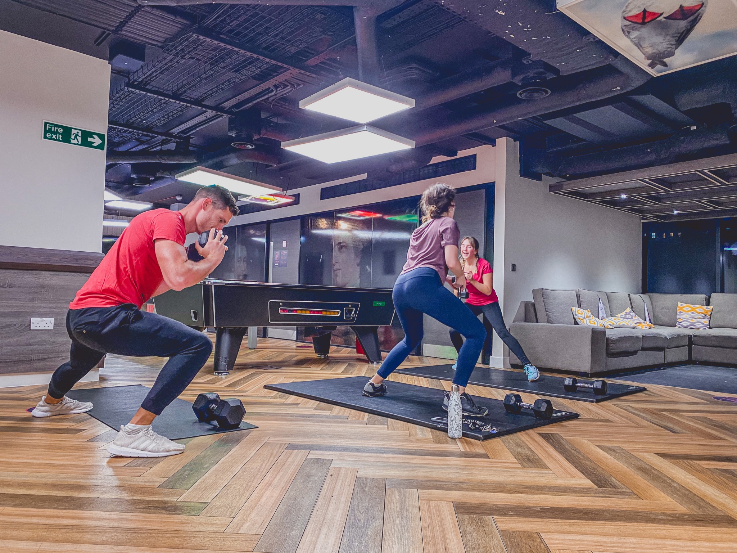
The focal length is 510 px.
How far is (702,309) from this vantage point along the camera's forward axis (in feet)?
24.2

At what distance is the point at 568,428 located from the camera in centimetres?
297

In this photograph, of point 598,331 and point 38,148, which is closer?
point 38,148

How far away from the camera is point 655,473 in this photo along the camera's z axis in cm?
217

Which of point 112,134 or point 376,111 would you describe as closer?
point 376,111

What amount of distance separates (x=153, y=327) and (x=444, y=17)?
10.0 feet

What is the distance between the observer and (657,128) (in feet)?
18.9

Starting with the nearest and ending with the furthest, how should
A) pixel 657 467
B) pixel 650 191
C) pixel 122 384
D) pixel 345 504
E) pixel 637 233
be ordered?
pixel 345 504
pixel 657 467
pixel 122 384
pixel 650 191
pixel 637 233

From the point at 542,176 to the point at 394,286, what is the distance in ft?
14.2

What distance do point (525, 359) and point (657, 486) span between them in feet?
9.45

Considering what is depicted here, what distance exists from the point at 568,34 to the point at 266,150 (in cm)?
442

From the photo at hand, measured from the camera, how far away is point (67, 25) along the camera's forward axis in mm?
4391

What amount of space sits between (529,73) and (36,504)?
13.4ft

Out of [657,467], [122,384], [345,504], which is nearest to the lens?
[345,504]

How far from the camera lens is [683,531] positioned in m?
1.59

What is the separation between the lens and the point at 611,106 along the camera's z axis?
5.08 metres

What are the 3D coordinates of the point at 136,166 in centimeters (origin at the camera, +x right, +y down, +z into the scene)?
(-365, -173, 804)

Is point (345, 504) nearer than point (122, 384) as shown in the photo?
Yes

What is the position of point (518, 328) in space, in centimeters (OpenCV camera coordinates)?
(175, 61, 600)

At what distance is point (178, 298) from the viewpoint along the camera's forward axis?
5191 mm

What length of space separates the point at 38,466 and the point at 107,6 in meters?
3.35

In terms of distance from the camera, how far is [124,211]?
12.1m

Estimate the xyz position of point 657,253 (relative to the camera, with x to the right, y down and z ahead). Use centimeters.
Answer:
(490, -39, 869)
